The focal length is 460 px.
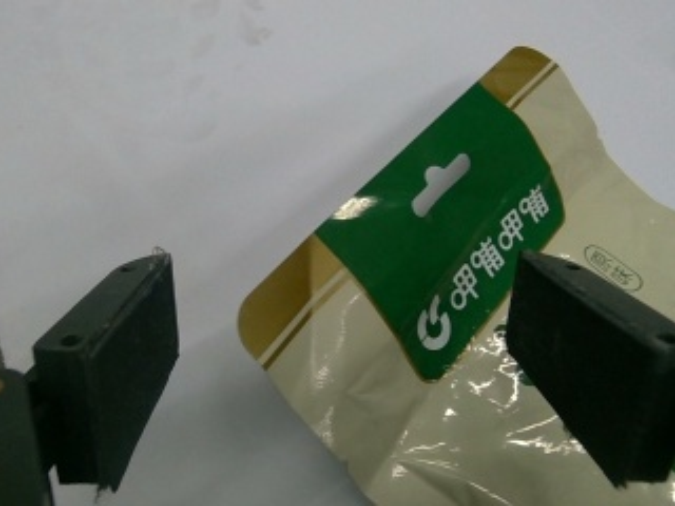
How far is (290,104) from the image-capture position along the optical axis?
0.169 meters

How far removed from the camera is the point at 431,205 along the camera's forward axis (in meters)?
0.117

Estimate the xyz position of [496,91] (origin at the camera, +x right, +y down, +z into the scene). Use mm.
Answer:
(44, -45, 132)

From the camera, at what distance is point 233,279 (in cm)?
13.4

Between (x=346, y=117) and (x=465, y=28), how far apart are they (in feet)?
0.237

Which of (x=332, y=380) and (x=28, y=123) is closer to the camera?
(x=332, y=380)

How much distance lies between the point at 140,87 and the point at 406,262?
127 millimetres

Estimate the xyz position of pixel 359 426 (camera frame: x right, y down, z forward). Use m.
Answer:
(0.005, 0.039, 0.104)

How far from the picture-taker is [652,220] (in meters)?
0.153

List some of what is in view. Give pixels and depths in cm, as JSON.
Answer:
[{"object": "pouch", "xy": [469, 317], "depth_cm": 12.4}]

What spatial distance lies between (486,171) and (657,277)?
6.4 centimetres

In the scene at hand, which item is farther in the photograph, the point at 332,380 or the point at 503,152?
the point at 503,152

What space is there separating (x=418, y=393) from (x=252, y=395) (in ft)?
0.140

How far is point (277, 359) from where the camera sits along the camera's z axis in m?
0.094

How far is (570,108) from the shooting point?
0.143 metres

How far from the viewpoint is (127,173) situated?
0.150 meters

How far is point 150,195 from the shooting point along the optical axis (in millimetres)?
147

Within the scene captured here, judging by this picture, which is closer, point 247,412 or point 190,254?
point 247,412
